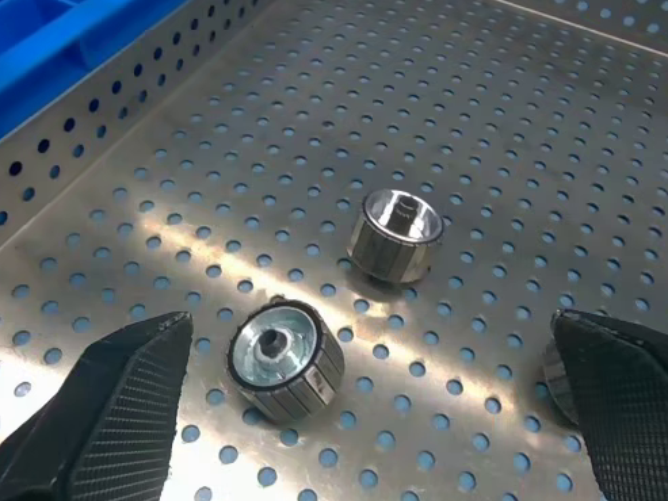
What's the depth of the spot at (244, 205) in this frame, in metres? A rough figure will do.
0.26
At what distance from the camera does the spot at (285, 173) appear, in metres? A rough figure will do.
0.27
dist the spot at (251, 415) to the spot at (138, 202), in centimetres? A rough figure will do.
12
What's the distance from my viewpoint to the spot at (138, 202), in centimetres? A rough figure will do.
25
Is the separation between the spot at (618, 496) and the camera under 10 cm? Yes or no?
yes
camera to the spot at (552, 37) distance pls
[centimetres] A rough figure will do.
38
